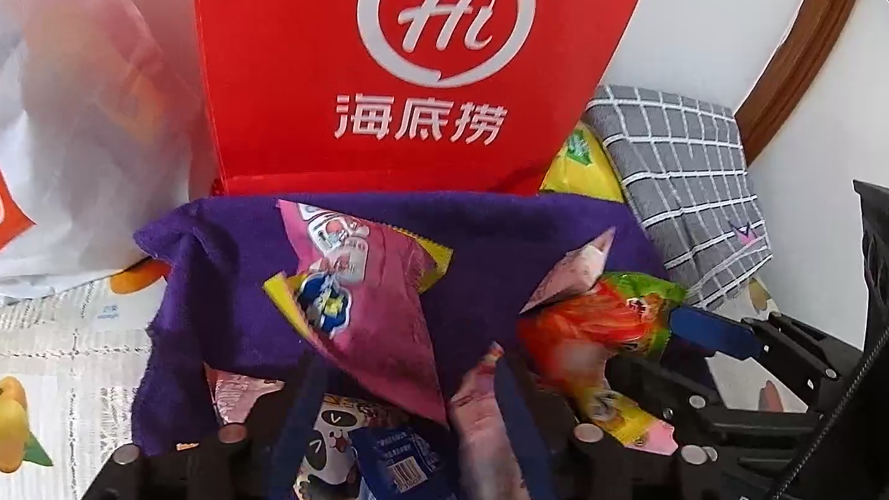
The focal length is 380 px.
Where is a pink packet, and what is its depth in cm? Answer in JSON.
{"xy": [353, 295], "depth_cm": 15.3}
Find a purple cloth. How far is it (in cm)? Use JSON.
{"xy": [223, 245], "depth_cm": 20.1}
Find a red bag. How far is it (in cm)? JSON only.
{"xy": [414, 15], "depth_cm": 14.2}
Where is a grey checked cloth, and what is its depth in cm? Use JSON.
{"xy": [678, 156], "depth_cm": 31.9}
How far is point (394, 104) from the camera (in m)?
0.184
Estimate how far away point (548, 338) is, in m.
0.191
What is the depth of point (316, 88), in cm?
16.5
